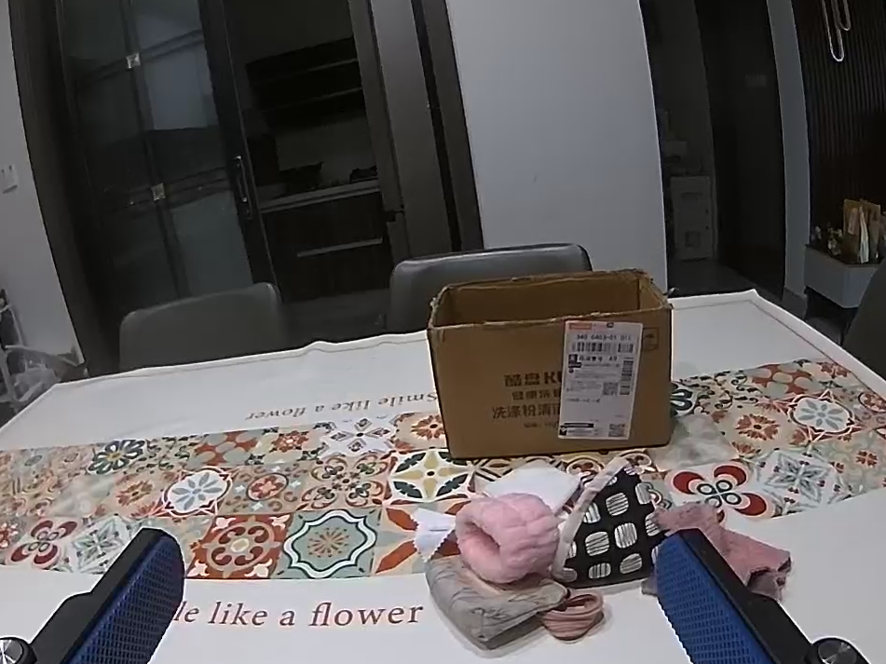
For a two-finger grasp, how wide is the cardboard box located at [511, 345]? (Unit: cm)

roughly 22.7 cm

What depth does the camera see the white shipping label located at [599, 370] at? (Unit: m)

0.518 m, roughly.

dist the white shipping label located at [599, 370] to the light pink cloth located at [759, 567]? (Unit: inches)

About 9.4 in, straight-line.

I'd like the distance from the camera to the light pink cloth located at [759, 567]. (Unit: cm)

34.5 cm.

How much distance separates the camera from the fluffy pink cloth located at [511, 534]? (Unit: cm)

Roughly 37.6 cm.

